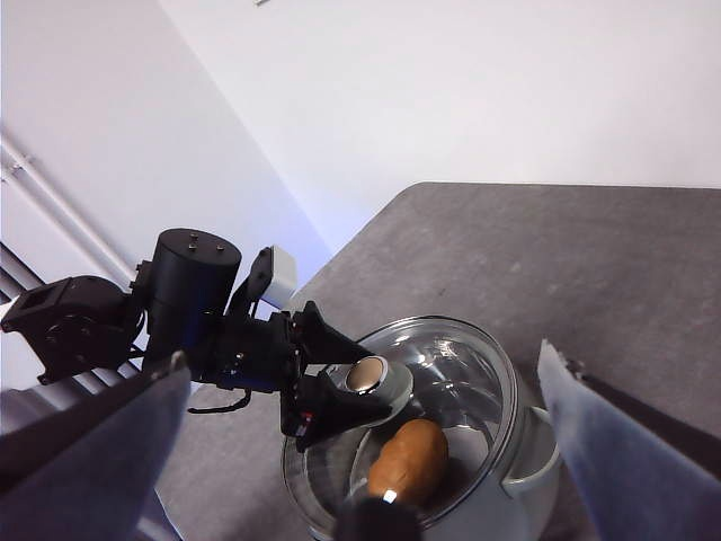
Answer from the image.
As seen from the camera, a string stretched from the gripper to the lid located at (464, 380) would run in which direction, left or right?
right
If the gripper must move toward the lid located at (464, 380), should it shift right or left in the camera image?
right
